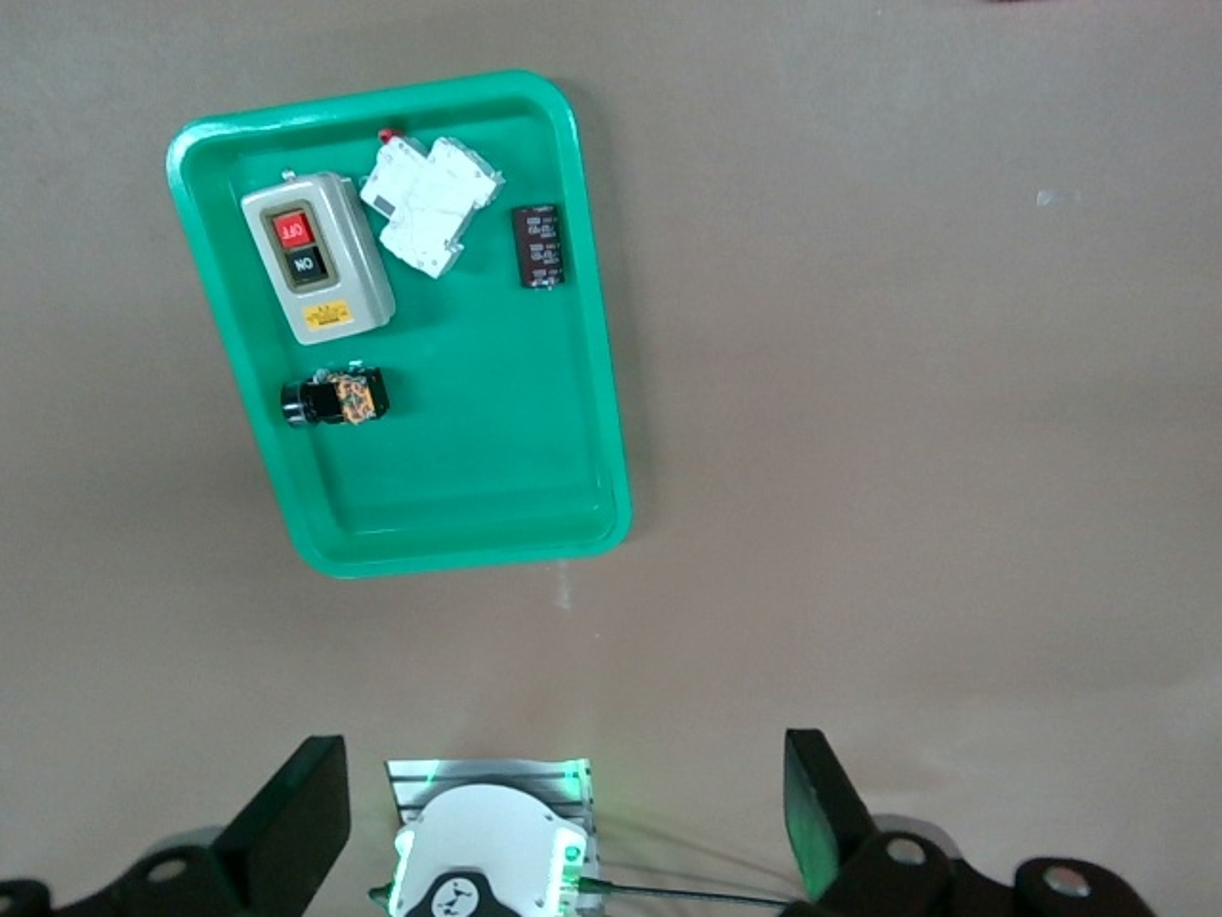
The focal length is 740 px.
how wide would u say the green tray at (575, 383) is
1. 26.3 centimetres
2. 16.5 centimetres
1.

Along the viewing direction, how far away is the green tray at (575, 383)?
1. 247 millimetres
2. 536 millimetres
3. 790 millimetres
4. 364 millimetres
2.

